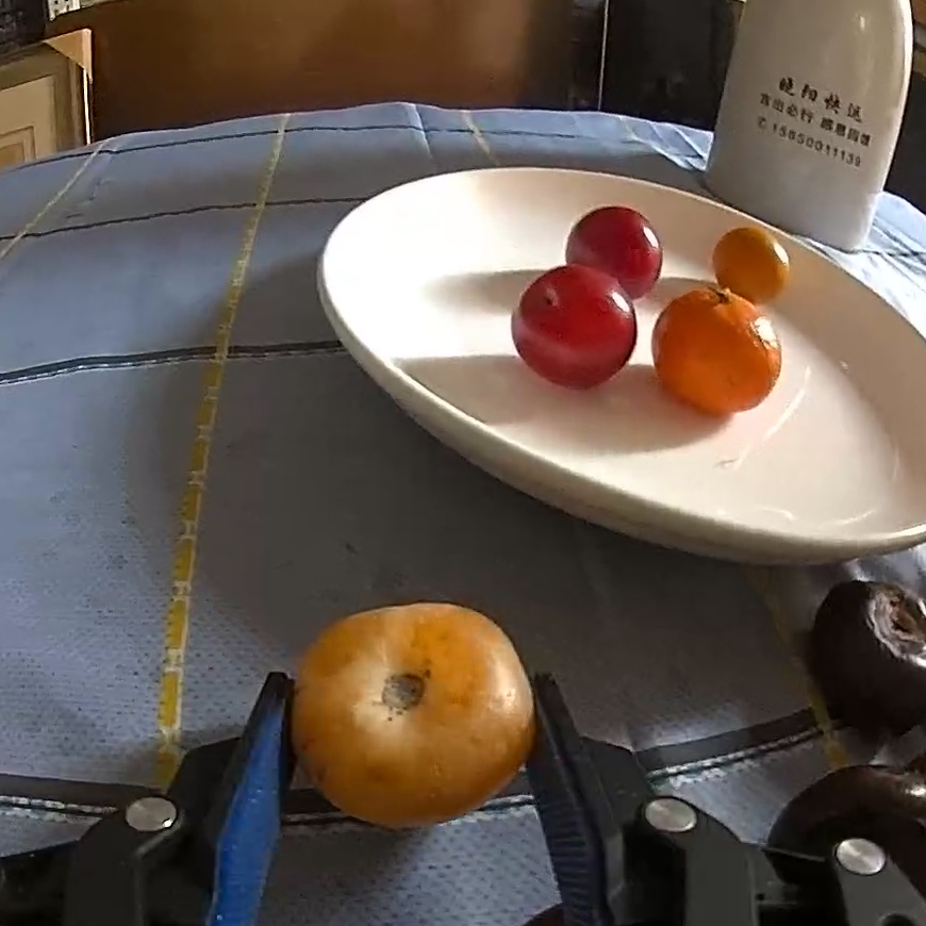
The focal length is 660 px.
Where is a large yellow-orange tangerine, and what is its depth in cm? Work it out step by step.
Location: (413, 714)
Edge pixels: (291, 731), (533, 701)
Size in pixels = √((533 - 291)² + (731 - 701)²) = 244 px
Actual size ≈ 4.1 cm
Depth = focal length × actual size / size in pixels = 660 × 4.1 / 244 = 11.1 cm
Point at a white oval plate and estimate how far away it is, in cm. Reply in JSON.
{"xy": [844, 491], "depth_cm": 18.3}
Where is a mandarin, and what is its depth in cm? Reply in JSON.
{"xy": [716, 352], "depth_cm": 18.1}
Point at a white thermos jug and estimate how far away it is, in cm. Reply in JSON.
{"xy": [812, 65], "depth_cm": 28.4}
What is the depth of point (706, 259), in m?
0.29
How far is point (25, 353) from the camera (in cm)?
23.5
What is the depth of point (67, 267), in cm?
28.9
